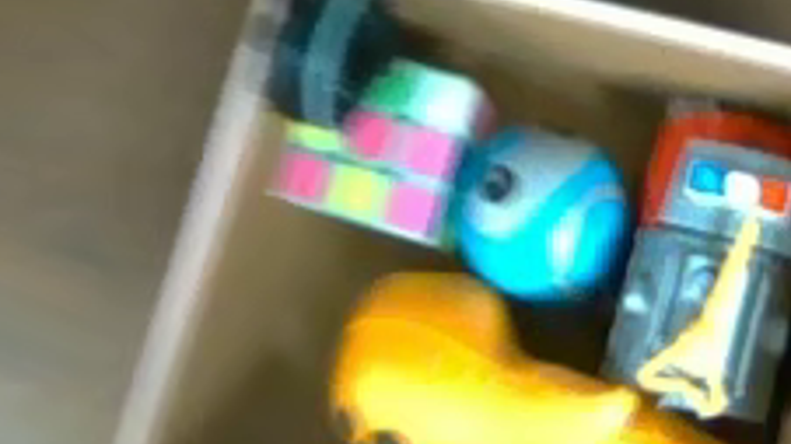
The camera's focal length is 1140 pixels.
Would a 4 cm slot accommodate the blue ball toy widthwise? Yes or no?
no
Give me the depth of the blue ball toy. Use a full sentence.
The camera sees the blue ball toy at a depth of 36.6 cm.
